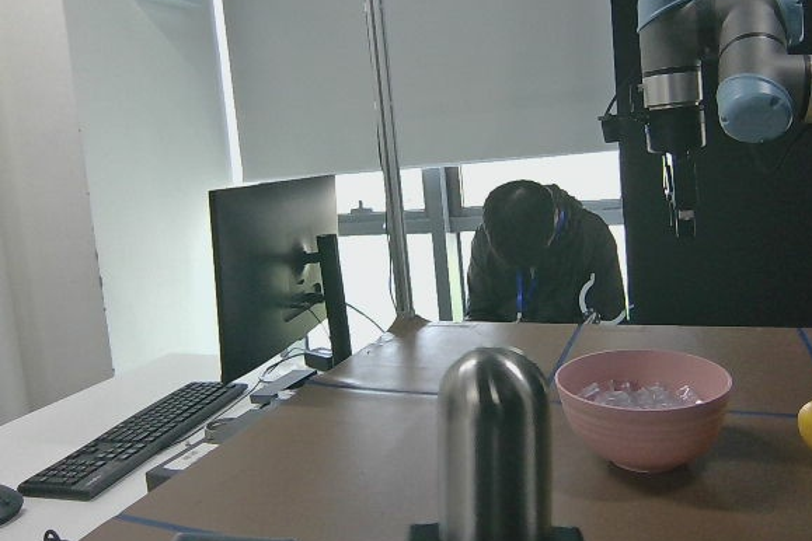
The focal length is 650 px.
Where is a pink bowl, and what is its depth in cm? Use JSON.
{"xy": [643, 439], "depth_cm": 68.8}
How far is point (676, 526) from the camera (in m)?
0.635
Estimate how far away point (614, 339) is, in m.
1.222
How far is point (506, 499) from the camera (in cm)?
13.0
